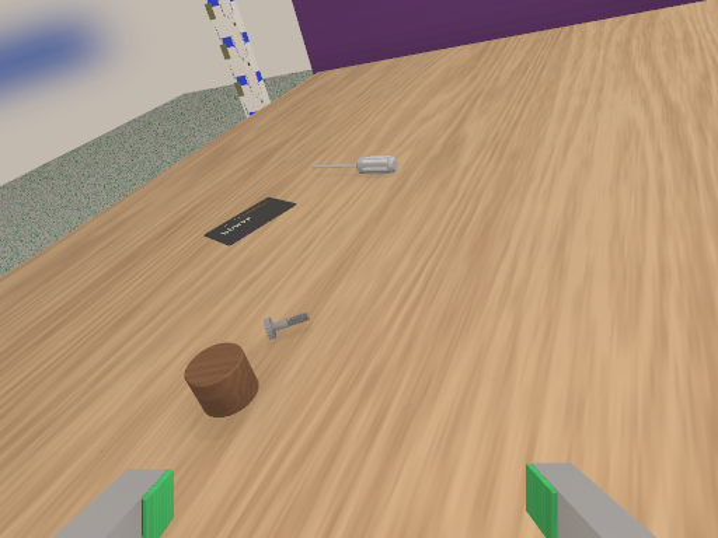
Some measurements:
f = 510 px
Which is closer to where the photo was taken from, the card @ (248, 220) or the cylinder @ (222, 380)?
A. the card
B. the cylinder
B.
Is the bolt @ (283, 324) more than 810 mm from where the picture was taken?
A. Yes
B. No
B.
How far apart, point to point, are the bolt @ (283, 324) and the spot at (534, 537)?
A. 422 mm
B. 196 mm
B.
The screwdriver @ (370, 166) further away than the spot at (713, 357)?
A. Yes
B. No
A.
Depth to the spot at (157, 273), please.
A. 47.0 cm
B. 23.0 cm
A.
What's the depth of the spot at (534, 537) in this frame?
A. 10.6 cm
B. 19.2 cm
B.
